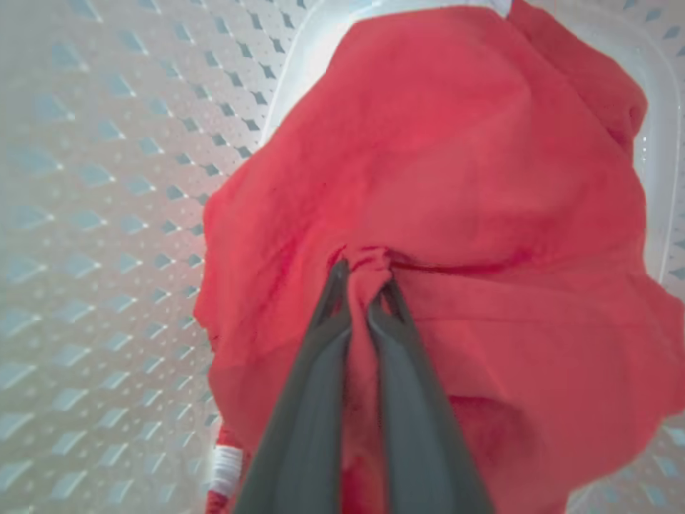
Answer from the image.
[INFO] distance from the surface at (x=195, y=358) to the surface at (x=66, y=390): 2 inches
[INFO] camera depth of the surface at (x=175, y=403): 6 inches
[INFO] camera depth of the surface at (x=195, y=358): 6 inches
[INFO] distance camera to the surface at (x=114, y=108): 4 inches
